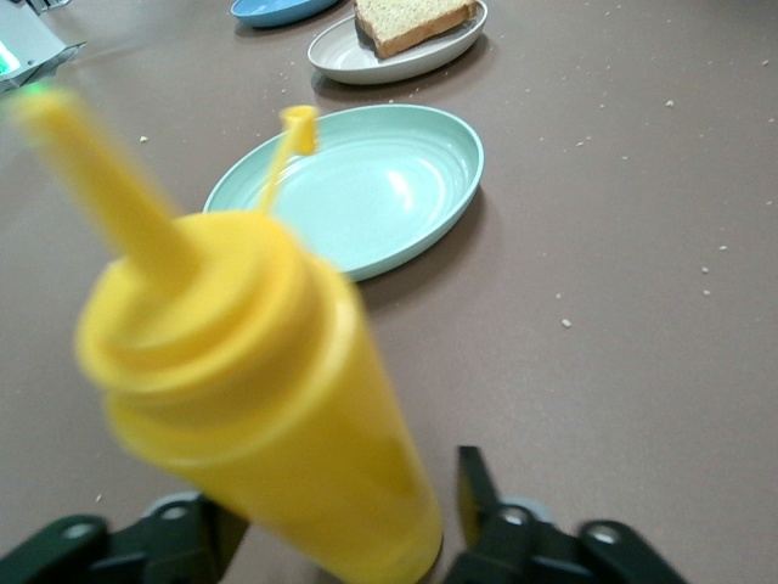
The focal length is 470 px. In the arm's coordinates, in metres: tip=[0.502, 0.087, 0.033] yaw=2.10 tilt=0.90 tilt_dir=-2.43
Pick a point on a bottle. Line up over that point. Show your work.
Bottle: pixel (225, 346)
Where the gripper would land: (361, 465)
Offset right in the image ≈ 0.011 m, ignoring height (the point only appears left of the landing spot because of the viewpoint)
Offset up in the image ≈ -0.029 m, ignoring height (the point only appears above the landing spot because of the viewpoint)
Image right, in the arm's axes = (cos(yaw), sin(yaw)) = (cos(2.10), sin(2.10)) = (-0.505, 0.863)
Image up, in the arm's axes = (-sin(yaw), cos(yaw)) = (-0.863, -0.505)
Move = offset right × image right + offset up × image up = 0.011 × (-0.505, 0.863) + (-0.029) × (-0.863, -0.505) = (0.019, 0.024) m
Goal = tip + move = (0.502, 0.087) + (0.019, 0.024) = (0.521, 0.111) m
Length of the move = √(0.019² + 0.024²) = 0.031 m
Lined up before moving (within 0.02 m)? 0.031 ≥ 0.02, so no
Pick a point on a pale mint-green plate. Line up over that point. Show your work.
Pale mint-green plate: pixel (390, 179)
Where the gripper would land: (361, 465)
Offset right in the image ≈ 0.006 m
Offset up in the image ≈ 0.230 m
Image right, in the arm's axes = (cos(yaw), sin(yaw)) = (cos(2.10), sin(2.10)) = (-0.505, 0.863)
Image up, in the arm's axes = (-sin(yaw), cos(yaw)) = (-0.863, -0.505)
Move = offset right × image right + offset up × image up = 0.006 × (-0.505, 0.863) + 0.230 × (-0.863, -0.505) = (-0.202, -0.111) m
Goal = tip + move = (0.502, 0.087) + (-0.202, -0.111) = (0.300, -0.024) m
Length of the move = √((-0.202)² + (-0.111)²) = 0.230 m
Lined up before moving (within 0.02 m)? 0.230 ≥ 0.02, so no
